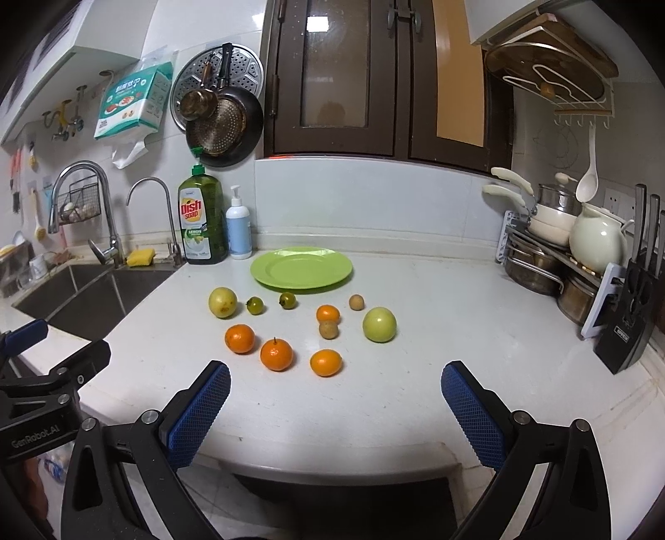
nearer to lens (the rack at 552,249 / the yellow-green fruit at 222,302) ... the yellow-green fruit
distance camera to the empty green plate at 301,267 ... 0.578 metres
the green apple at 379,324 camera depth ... 0.344 metres
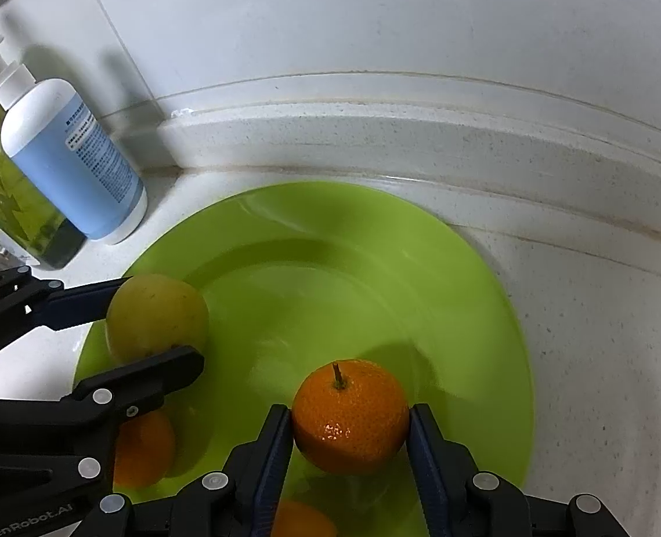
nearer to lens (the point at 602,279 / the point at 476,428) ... the point at 476,428
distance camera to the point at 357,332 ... 0.151 metres
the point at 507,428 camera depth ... 0.104 metres
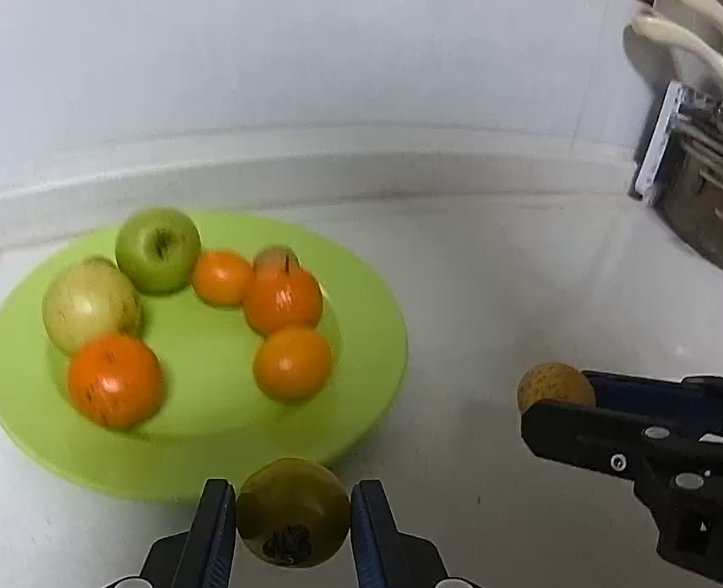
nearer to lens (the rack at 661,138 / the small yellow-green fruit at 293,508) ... the small yellow-green fruit
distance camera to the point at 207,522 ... 0.092 metres
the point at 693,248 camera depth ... 0.528 metres
